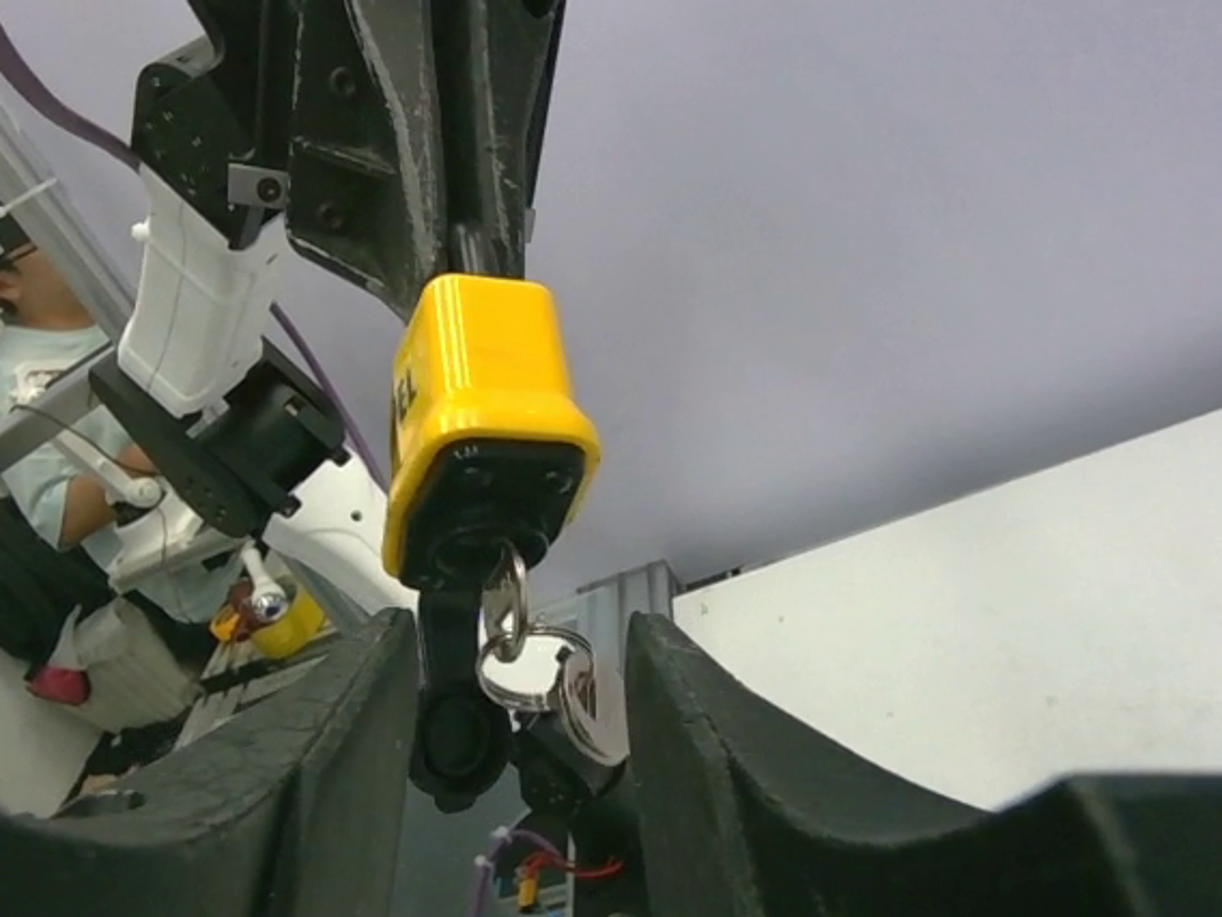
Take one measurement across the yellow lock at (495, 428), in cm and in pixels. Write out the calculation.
Actual span: about 4.9 cm
Endpoints: (487, 577), (504, 279)
Span in pixels = sqrt((504 - 487)^2 + (577 - 279)^2) = 298 px
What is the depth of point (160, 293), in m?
0.448
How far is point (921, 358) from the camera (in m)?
0.751
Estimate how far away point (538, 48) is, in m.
0.201
